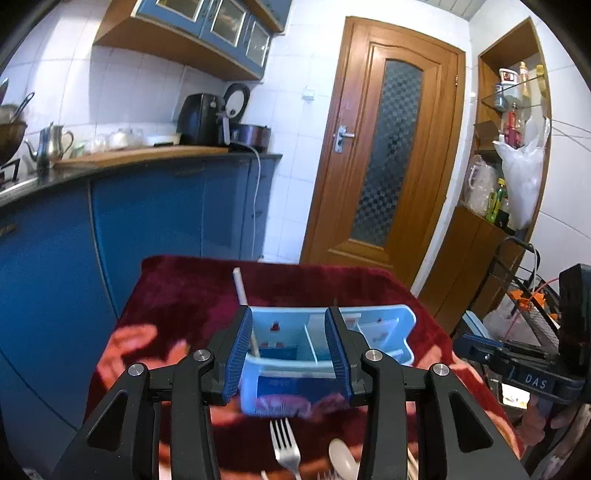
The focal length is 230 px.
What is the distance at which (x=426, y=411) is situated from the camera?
0.05 metres

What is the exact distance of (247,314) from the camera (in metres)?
0.11

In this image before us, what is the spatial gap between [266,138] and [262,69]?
0.54m

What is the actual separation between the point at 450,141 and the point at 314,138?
0.91 meters

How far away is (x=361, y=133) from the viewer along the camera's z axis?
3.976 ft

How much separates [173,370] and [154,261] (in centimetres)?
42.6

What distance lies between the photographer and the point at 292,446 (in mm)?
170

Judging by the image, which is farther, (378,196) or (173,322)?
(378,196)

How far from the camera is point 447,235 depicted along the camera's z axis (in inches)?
46.12

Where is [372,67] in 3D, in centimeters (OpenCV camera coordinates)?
(51.0, -115.7, 100.5)

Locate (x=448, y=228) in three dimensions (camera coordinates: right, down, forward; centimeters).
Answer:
(98.4, -15.1, 116.9)

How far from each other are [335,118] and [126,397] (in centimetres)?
150.2

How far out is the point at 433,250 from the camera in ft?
4.38

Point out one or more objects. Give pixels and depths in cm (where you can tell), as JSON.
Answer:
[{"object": "fork", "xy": [284, 443], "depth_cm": 17.2}, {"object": "white stick", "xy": [242, 292]}, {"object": "pale spoon", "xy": [342, 458]}, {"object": "wooden door", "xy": [388, 148], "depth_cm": 121.2}, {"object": "light blue divided utensil caddy", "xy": [369, 332]}]

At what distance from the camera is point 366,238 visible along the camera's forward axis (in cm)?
148.7

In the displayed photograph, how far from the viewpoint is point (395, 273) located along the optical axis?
150.6 centimetres

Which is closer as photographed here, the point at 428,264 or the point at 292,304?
the point at 292,304
